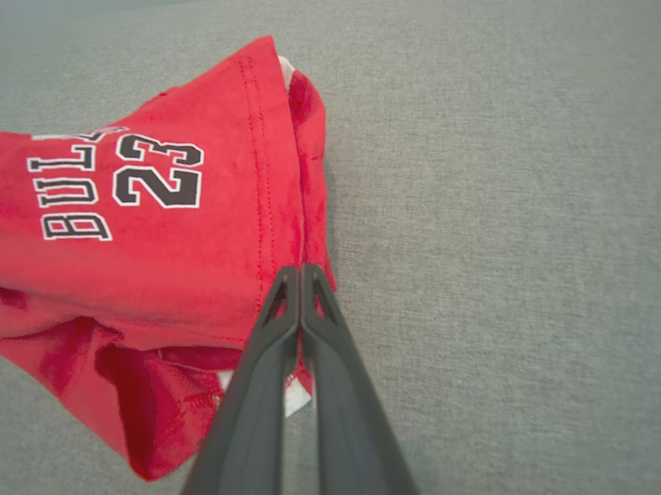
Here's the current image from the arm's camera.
**Tell me the distance from the viewpoint to the spot at pixel (636, 359).**
approx. 15.3cm

**Any idea how far the garment at pixel (156, 261) is from the spot at pixel (521, 357)?**
approx. 15.4cm

**the garment at pixel (156, 261) further than 6cm from cam
Reply YES or NO.**
YES

**So how far away from us is the spot at pixel (402, 278) in this picture?**
approx. 17.0cm

**the depth at the spot at pixel (381, 375)?**
approx. 15.3cm

